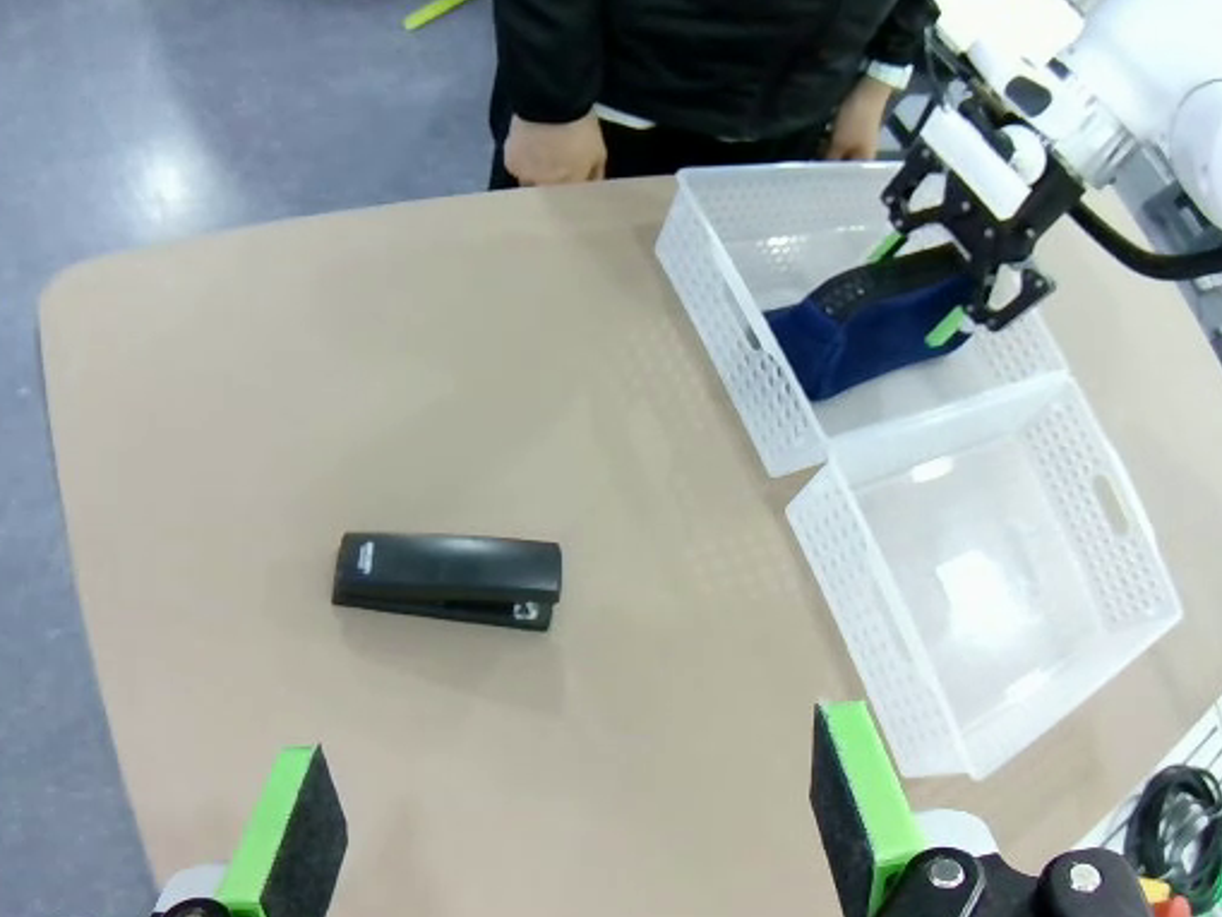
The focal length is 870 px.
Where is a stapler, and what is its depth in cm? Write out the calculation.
Position in the image: (447, 579)
Endpoints: (336, 566), (561, 588)
Size in the image = √((561 - 336)² + (588 - 566)²) = 226 px
Real size ≈ 11.3 cm
Depth = focal length · real size / size in the image = 870 · 11.3 / 226 = 43.5 cm
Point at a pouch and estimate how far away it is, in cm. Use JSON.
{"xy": [851, 342], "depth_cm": 55.5}
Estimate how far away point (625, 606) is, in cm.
49.8
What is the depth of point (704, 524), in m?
0.53
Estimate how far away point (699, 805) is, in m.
0.46
